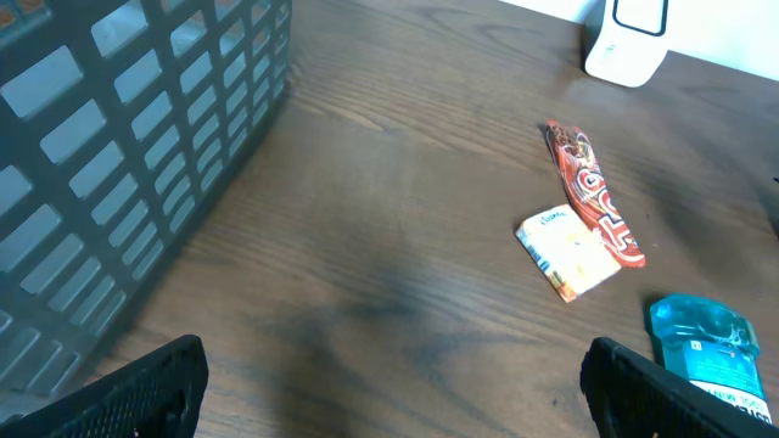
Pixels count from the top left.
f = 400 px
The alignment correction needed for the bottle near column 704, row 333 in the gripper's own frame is 9.7 inches right and 5.7 inches down.
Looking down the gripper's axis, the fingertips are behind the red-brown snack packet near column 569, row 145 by 13.1 inches.
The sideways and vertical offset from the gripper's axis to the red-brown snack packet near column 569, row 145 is 7.3 inches right and 1.5 inches down.
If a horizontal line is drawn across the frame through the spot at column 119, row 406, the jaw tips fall above it.
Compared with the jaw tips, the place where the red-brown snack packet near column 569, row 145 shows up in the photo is higher.
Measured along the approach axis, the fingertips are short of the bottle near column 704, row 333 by 6.6 inches.
